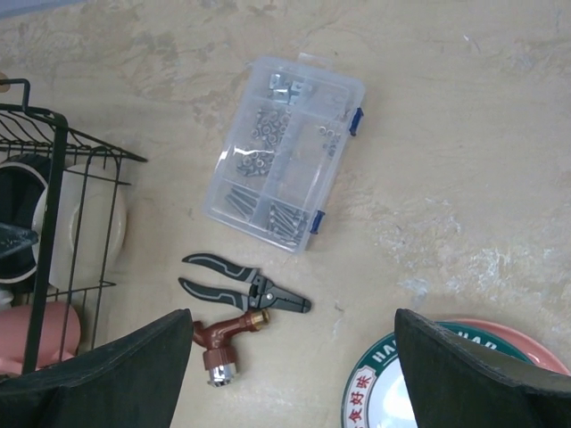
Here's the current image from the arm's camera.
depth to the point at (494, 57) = 412 mm
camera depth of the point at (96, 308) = 527 mm
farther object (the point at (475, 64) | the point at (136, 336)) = The point at (475, 64)
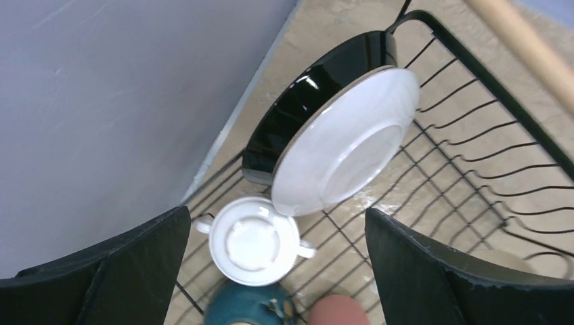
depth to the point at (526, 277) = 65 mm
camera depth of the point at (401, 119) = 272 mm
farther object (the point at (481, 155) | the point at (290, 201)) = The point at (481, 155)
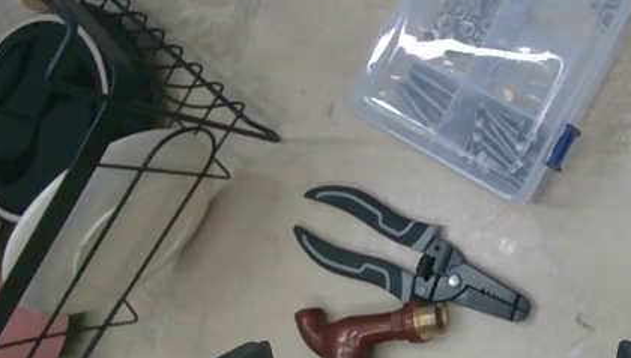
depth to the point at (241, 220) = 511 mm
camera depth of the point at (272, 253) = 491 mm
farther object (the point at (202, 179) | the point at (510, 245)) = The point at (202, 179)
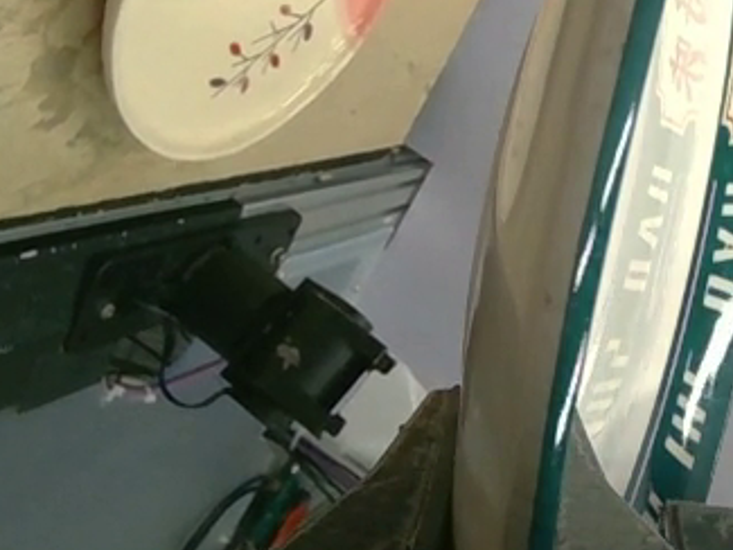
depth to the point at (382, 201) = 875 mm
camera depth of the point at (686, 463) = 207 mm
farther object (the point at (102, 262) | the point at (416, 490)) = The point at (102, 262)
